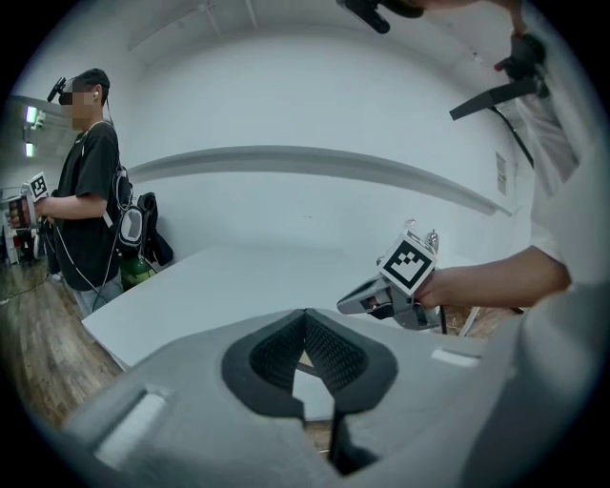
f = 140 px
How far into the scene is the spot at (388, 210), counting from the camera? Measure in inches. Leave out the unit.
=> 44.7
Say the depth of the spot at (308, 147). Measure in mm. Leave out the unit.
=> 911
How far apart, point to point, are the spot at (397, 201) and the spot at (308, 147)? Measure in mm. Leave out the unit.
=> 878
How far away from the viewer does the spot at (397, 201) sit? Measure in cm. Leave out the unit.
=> 111.7
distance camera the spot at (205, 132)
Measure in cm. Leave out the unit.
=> 86.5
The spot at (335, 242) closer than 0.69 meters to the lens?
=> No.
